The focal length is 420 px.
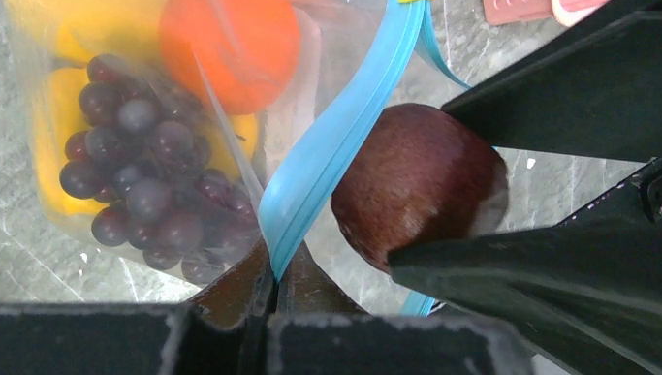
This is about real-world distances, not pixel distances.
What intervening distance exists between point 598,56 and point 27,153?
32.7 centimetres

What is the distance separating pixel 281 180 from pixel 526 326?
0.232 ft

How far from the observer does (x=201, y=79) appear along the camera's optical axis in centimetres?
24.4

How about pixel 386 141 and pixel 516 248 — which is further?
pixel 386 141

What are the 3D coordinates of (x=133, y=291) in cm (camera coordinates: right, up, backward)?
(-15.6, -8.2, -31.9)

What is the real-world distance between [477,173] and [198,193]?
151 millimetres

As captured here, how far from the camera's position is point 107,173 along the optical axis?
0.703 ft

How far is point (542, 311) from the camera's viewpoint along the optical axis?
0.096m

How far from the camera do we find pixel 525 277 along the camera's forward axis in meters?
0.085

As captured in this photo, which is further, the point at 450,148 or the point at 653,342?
the point at 450,148

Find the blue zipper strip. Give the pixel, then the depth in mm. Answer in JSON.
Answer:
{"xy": [332, 134], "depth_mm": 102}

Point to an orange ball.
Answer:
[226, 41]

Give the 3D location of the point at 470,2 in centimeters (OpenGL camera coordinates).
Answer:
(11.3, 15.1, -34.7)

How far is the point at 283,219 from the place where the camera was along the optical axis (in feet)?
0.313

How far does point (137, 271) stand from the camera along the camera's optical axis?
31.7 centimetres

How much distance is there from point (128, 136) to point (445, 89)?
0.835 feet

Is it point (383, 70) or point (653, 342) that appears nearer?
point (653, 342)

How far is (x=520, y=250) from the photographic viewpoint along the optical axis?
8.8 cm

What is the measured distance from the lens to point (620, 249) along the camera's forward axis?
73 millimetres
